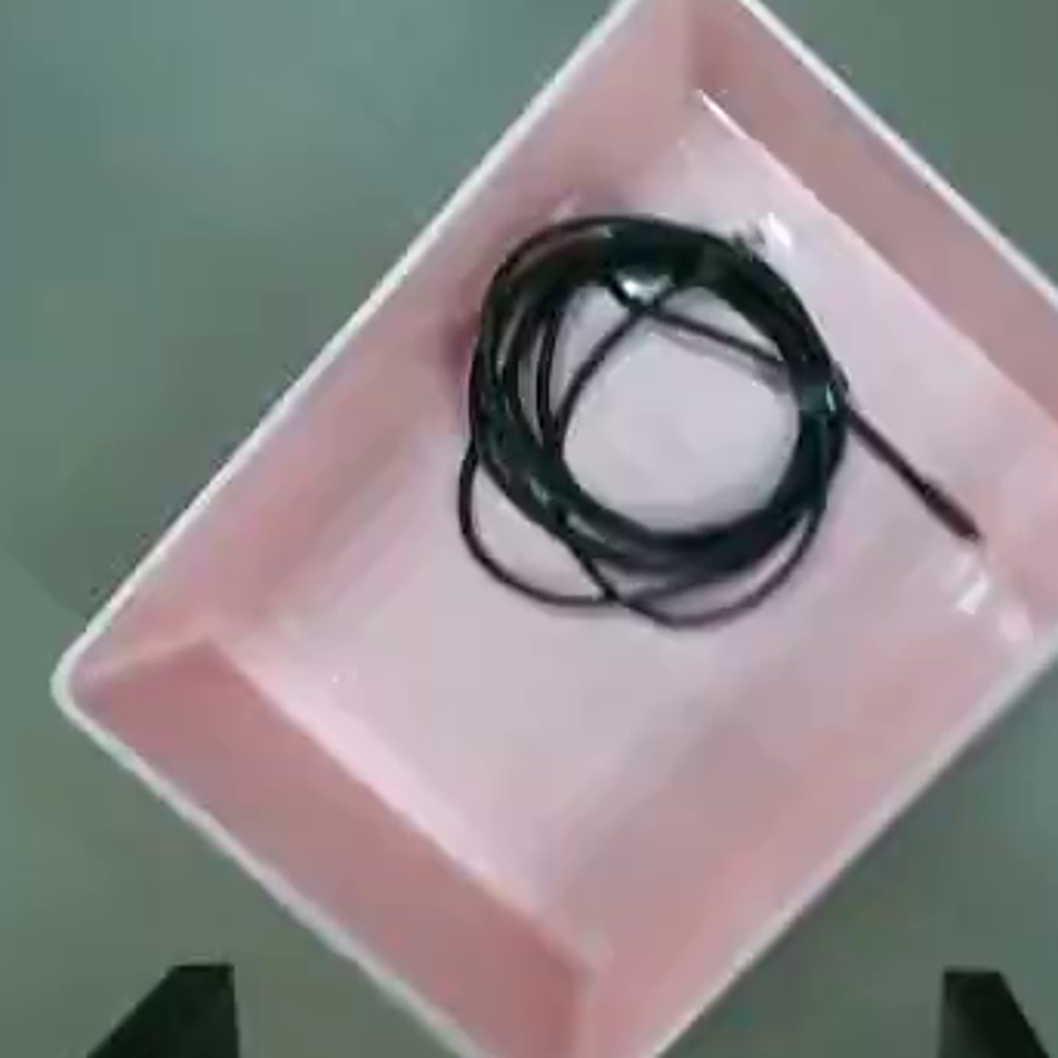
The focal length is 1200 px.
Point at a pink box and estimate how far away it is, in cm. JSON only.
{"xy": [553, 822], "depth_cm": 50.7}
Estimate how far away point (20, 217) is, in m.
0.477
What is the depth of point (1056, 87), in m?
0.457
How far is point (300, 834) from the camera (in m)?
0.437
